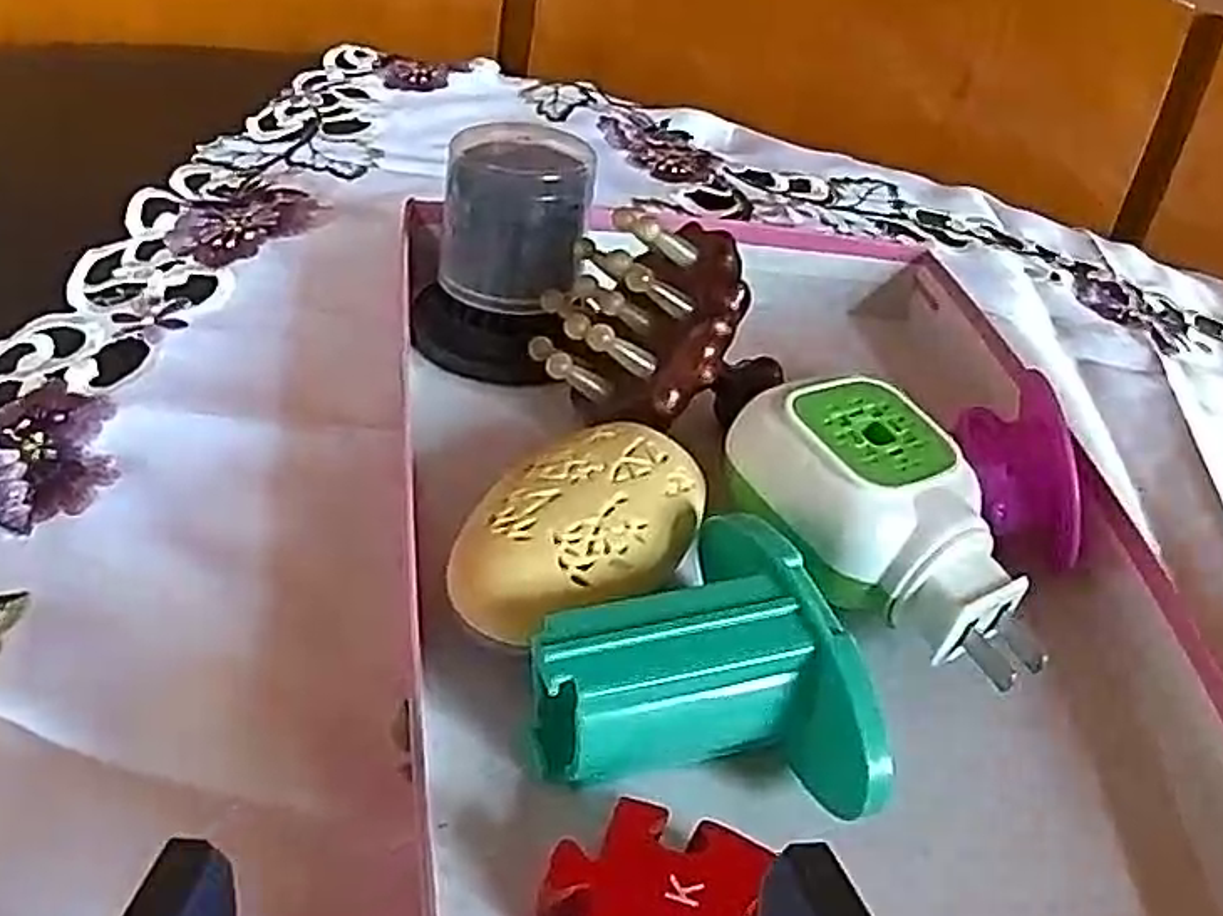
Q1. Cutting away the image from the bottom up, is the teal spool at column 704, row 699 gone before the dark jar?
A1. Yes.

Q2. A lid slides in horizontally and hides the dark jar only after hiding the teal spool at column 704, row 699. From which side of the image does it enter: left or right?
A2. Right.

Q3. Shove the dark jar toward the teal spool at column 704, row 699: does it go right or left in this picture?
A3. Right.

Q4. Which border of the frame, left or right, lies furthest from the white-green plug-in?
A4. Left.

